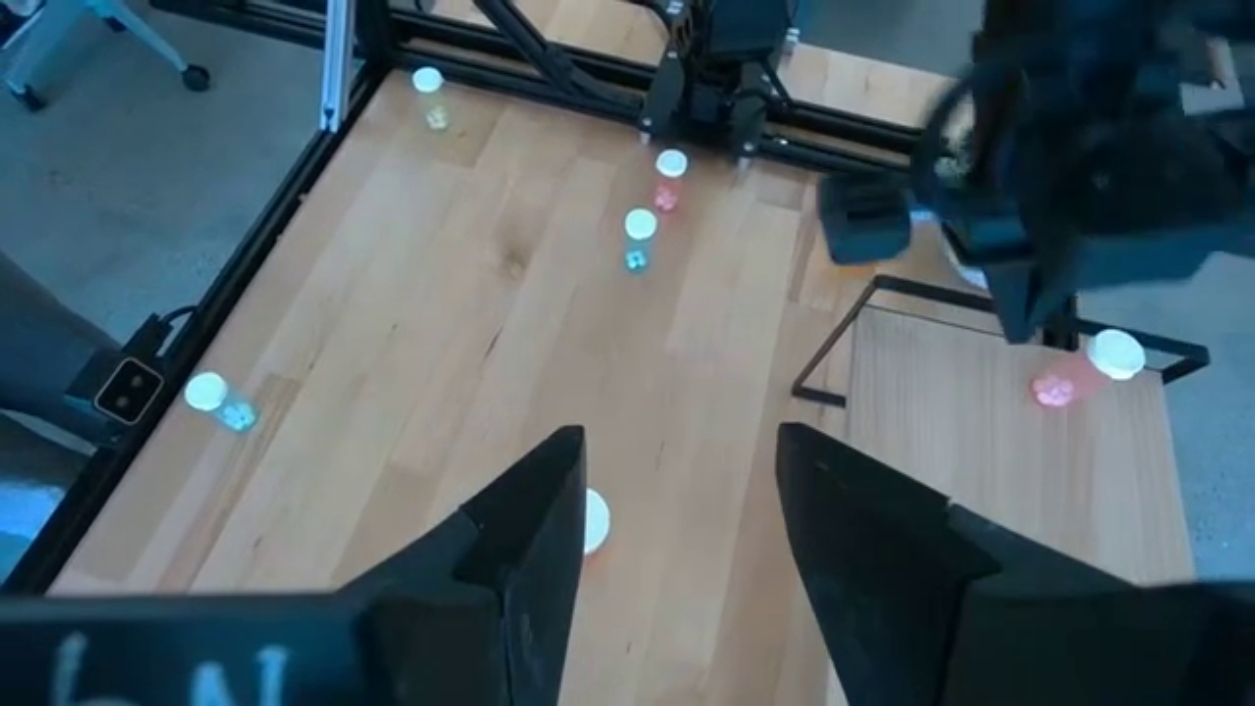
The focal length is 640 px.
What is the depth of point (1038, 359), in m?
0.40
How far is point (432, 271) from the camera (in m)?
0.59
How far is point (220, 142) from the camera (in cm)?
168.2
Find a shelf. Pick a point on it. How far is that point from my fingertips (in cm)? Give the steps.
Where the fingertips would meet: at (683, 459), depth ≈ 10.9 cm
Shelf: at (981, 424), depth ≈ 38.3 cm
Forward = object depth − fingertip depth = 38.3 − 10.9 = 27.4 cm
Right of the fingertips ≈ 20.7 cm
Down from the fingertips ≈ 2.6 cm
Straight-line distance = √(forward² + right² + down²) = √(27.4² + 20.7² + 2.6²) = 34.4 cm
